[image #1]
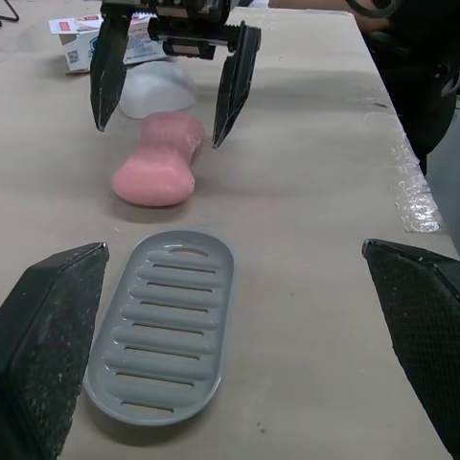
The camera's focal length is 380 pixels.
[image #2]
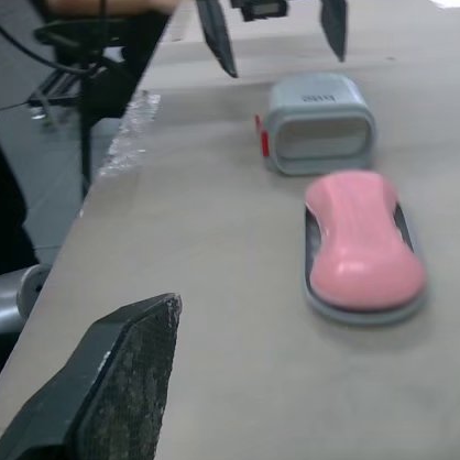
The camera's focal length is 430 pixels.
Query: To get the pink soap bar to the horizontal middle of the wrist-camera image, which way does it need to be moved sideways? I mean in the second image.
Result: left
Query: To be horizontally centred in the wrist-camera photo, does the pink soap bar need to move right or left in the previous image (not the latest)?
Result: right
